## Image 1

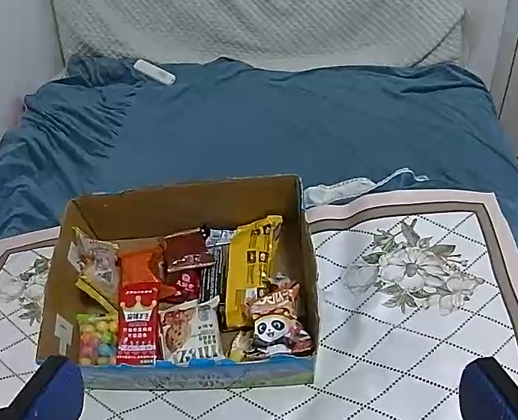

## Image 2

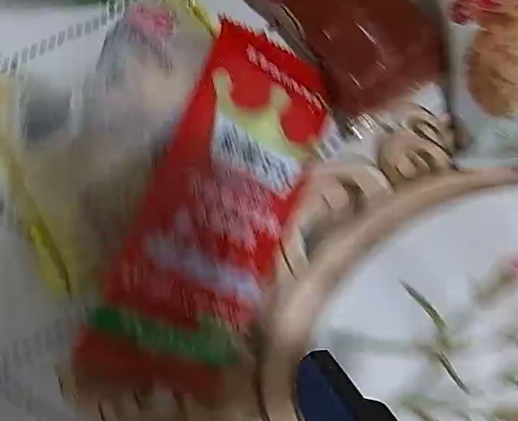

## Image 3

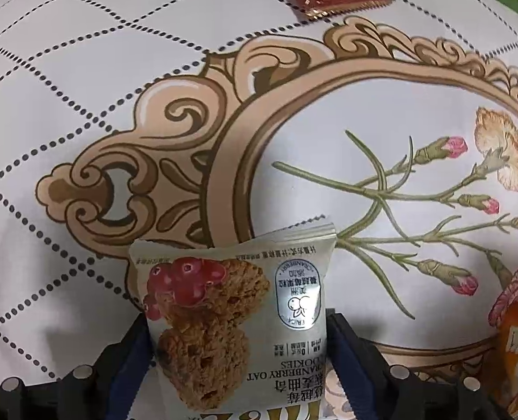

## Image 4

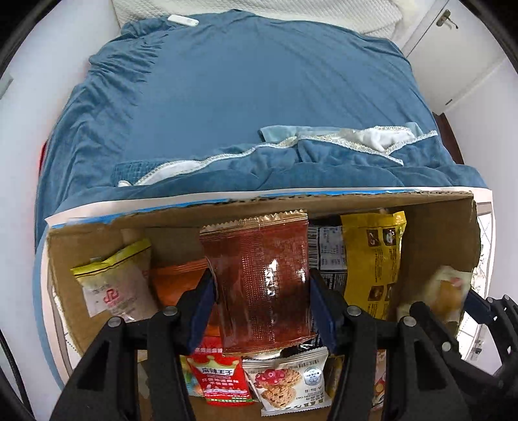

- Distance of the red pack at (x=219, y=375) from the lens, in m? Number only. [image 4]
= 0.151
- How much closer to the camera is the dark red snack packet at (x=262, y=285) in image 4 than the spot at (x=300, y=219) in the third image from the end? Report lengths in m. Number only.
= 0.055
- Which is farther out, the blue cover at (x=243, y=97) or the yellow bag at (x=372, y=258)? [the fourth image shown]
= blue cover
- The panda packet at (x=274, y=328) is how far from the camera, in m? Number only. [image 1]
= 0.551
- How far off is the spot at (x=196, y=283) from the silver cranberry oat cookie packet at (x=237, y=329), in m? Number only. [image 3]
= 0.021
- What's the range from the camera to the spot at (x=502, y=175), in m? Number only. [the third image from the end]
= 0.160
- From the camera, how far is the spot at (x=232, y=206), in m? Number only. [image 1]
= 0.695
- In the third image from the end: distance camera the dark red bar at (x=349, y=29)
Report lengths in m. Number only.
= 0.165
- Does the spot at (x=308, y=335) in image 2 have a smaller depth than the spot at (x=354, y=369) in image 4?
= No
